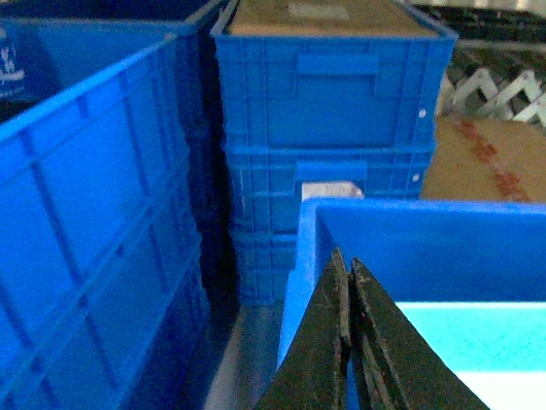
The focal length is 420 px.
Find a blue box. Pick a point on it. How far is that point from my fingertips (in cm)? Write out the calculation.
Where the fingertips would meet: at (343, 276), depth: about 10.0 cm
Blue box: at (295, 92), depth: about 55.1 cm
Forward = object depth - fingertip depth = 55.1 - 10.0 = 45.1 cm
Right of the fingertips: about -2.4 cm
Down from the fingertips: about -14.1 cm
Distance = sqrt(forward^2 + right^2 + down^2) = sqrt(45.1^2 + (-2.4)^2 + (-14.1)^2) = 47.3 cm
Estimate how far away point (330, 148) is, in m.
0.597
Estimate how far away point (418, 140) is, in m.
0.607
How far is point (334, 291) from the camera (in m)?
0.085
